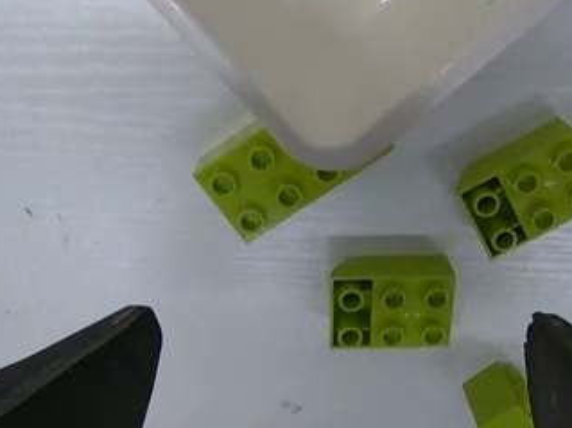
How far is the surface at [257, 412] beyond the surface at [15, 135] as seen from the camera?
Roughly 1.7 inches.

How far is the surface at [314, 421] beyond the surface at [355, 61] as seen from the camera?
Roughly 3.4 inches.

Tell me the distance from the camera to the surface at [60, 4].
9.6 inches, roughly.

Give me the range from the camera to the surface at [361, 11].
It's roughly 9.5 inches from the lens.

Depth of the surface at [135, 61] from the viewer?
The camera is 9.8 inches from the surface at [135, 61].

